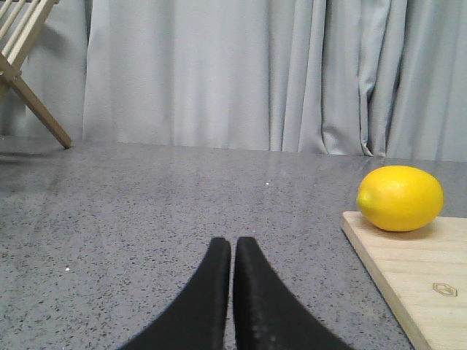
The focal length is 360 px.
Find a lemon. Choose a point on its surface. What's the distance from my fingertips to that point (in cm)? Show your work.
Where the fingertips would meet: pixel (232, 262), depth ≈ 11.6 cm
Lemon: pixel (400, 197), depth ≈ 33.3 cm
Forward = object depth − fingertip depth = 33.3 − 11.6 = 21.7 cm
Right of the fingertips ≈ 15.4 cm
Down from the fingertips ≈ 0.1 cm
Distance = √(forward² + right² + down²) = √(21.7² + 15.4² + 0.1²) = 26.6 cm
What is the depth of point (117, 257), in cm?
32.8
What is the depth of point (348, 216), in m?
0.391
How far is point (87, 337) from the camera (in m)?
0.235
